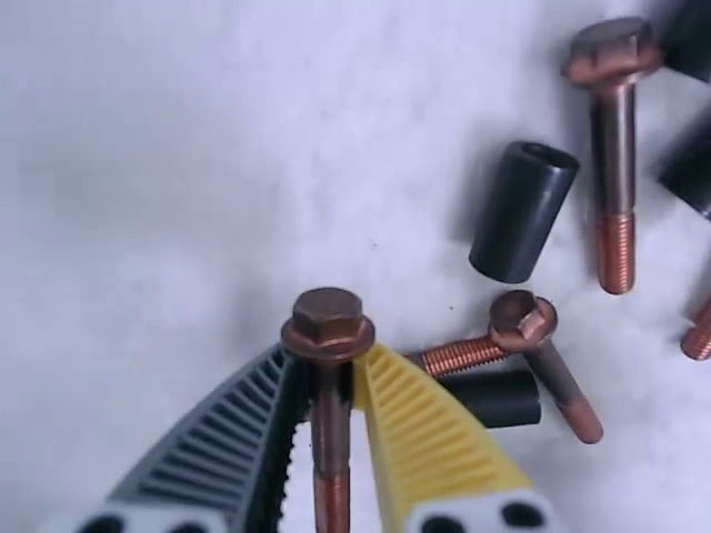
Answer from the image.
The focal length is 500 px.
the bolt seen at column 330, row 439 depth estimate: 5.2 in
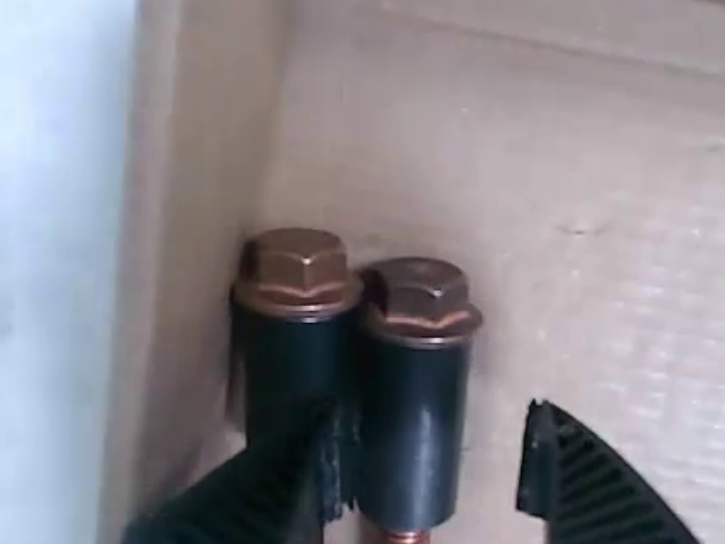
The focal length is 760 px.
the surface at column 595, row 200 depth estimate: 5.0 in
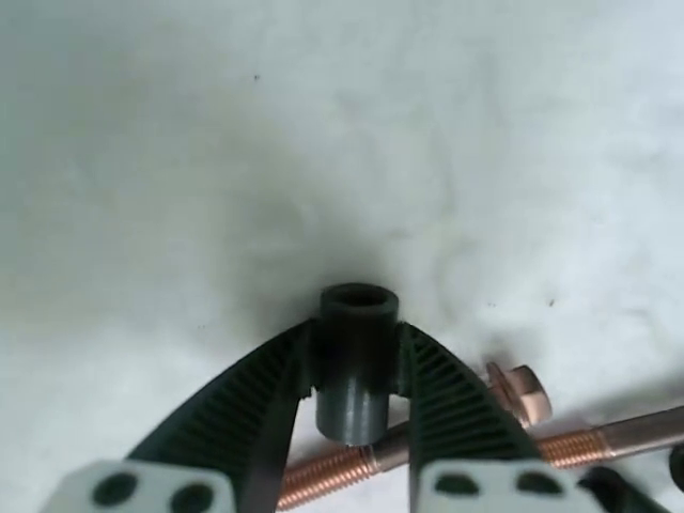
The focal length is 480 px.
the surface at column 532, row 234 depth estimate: 5.6 in
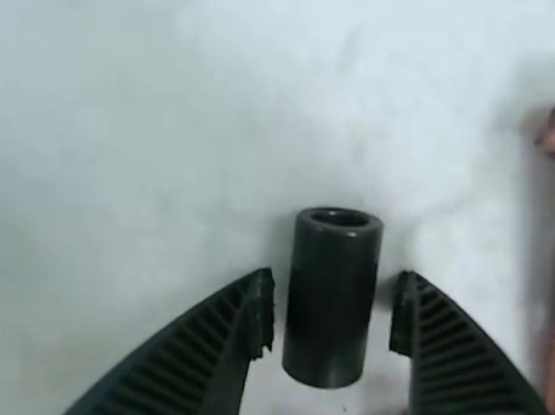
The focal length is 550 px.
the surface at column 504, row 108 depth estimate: 4.6 in
